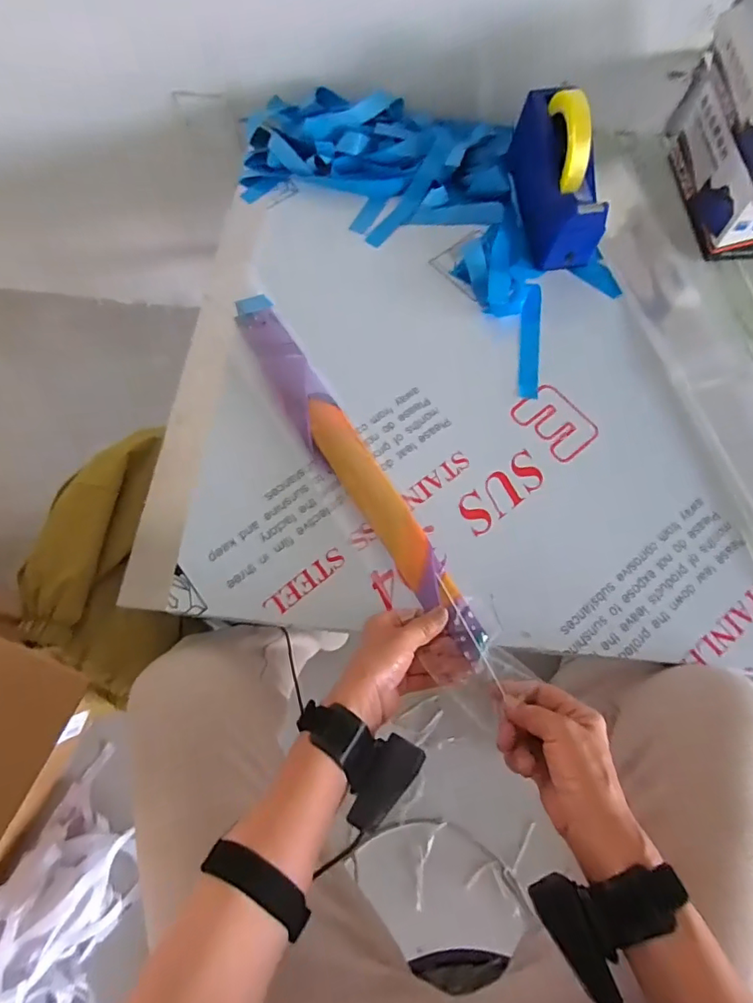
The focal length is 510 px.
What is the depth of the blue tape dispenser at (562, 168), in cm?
64.4
